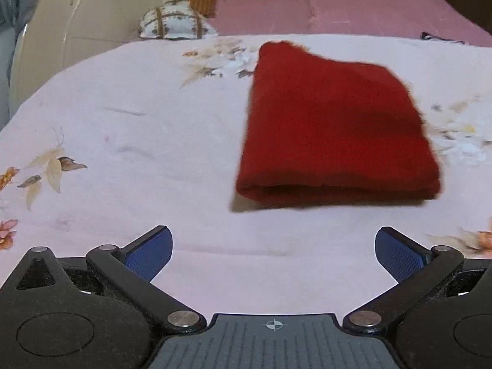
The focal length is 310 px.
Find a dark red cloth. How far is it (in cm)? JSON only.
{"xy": [332, 128], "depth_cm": 33.2}
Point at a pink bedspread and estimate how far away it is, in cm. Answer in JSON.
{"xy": [358, 12], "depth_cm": 149.0}
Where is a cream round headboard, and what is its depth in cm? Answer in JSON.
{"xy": [80, 4], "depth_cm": 107.7}
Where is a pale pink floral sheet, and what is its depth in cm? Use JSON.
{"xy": [129, 134], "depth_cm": 42.3}
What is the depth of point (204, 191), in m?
0.336
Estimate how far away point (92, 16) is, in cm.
118.0
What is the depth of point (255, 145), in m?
0.322
